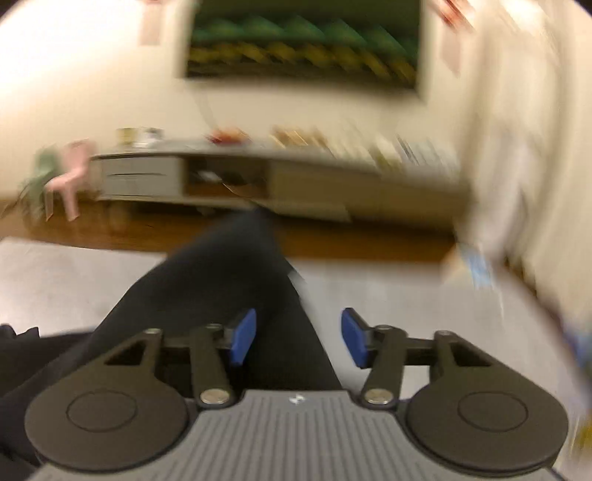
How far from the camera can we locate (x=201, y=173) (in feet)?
5.17

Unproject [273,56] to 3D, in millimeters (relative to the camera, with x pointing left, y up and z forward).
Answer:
(135, 1122, 1307)

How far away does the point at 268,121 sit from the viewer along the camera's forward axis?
1.61 m

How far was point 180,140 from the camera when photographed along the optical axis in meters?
1.63

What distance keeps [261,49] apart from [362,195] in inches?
41.53

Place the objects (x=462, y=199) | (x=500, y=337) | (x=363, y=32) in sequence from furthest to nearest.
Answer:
(x=462, y=199), (x=363, y=32), (x=500, y=337)

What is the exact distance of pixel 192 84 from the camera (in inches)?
57.37

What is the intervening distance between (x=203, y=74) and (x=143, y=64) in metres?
0.53

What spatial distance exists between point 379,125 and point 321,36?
0.69m

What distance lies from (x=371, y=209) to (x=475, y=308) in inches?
47.13

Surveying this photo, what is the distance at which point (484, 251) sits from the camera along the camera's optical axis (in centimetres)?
160.3

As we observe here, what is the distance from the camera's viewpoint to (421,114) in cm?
156.5

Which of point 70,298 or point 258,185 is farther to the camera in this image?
point 258,185

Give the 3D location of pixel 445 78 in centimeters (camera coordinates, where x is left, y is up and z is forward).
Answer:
(-102.4, 118.4, 141.5)

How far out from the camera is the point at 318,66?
134.1 centimetres

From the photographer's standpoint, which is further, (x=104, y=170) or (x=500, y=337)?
(x=104, y=170)

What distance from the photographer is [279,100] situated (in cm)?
153.5

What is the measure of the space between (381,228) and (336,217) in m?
0.33

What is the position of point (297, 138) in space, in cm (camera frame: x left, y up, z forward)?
(-0.5, 70.8, 164.0)

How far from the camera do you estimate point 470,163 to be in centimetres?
148.0

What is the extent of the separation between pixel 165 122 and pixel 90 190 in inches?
35.35

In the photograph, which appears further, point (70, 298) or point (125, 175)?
point (125, 175)

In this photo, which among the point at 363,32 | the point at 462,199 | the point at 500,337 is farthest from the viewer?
the point at 462,199
